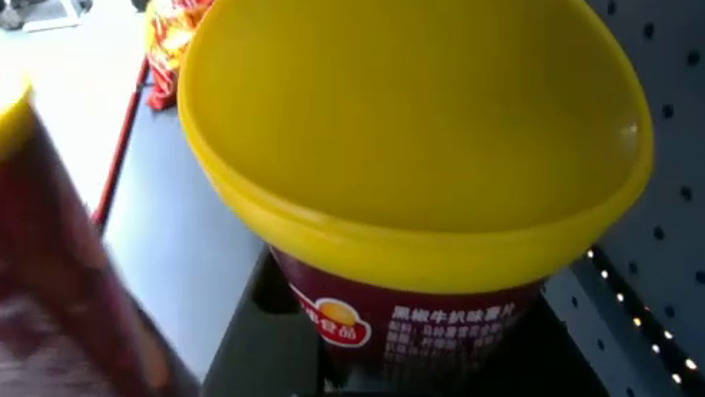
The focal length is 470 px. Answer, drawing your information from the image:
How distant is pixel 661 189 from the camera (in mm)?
206

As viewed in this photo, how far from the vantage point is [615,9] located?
0.208 metres

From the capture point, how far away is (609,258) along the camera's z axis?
0.811ft

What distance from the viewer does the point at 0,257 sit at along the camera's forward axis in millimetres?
111

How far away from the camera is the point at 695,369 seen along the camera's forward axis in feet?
0.682
